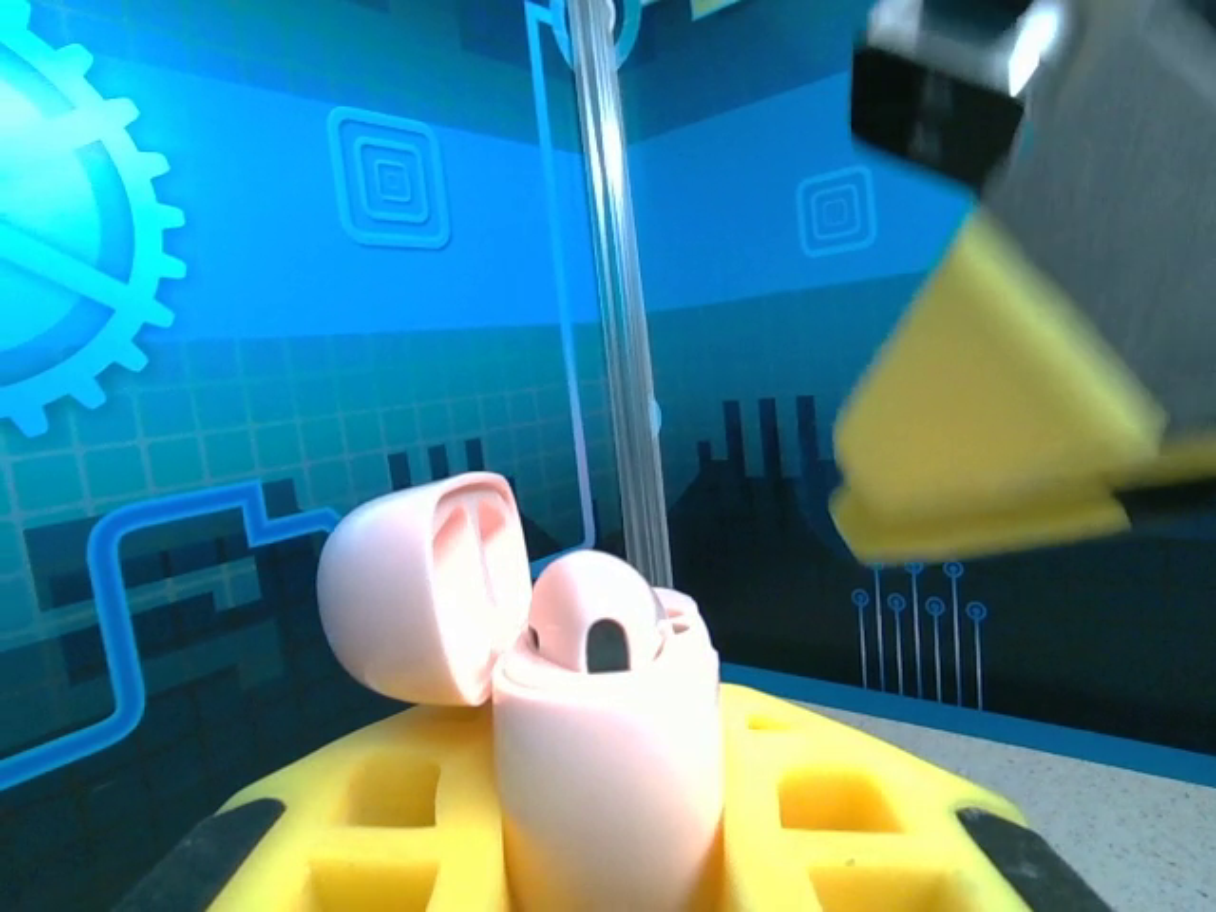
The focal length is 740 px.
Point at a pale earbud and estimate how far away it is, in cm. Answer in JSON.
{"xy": [597, 616], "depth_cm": 6.3}
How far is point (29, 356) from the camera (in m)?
0.455
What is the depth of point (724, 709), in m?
0.077
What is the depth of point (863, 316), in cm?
70.4
